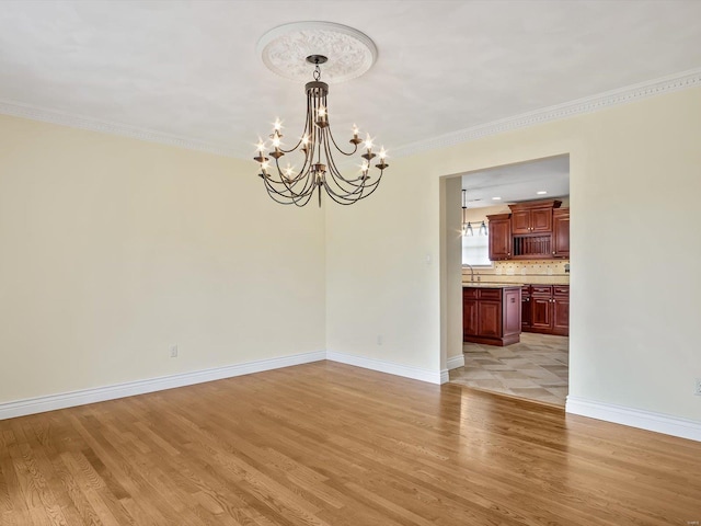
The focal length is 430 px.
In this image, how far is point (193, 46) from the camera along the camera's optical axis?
281 centimetres

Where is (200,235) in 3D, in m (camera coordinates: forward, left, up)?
(5.09, 1.75, 0.33)

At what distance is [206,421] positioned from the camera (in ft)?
12.4

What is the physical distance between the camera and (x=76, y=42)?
9.02ft

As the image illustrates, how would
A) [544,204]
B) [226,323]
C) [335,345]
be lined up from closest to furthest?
[226,323], [335,345], [544,204]

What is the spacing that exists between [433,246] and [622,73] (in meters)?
2.40

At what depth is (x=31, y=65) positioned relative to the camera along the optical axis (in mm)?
3076

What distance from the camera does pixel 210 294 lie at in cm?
517

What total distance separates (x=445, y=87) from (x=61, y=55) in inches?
109

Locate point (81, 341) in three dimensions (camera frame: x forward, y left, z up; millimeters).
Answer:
(4234, 2619, -763)

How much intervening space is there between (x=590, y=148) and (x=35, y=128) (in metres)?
5.02

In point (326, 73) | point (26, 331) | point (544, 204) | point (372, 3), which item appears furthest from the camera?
point (544, 204)

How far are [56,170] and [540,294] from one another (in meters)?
8.00

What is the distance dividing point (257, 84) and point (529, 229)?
6.91m

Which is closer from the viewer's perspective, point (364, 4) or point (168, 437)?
point (364, 4)

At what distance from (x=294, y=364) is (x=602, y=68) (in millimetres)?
4710

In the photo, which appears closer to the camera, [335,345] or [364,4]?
[364,4]

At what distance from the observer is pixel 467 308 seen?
739cm

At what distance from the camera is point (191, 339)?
5.01m

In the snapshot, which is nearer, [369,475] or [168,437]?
[369,475]

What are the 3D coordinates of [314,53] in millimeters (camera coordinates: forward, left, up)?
(2875, 235, 1387)

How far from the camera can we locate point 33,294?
3.98 metres

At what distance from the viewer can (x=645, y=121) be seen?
3.52 m
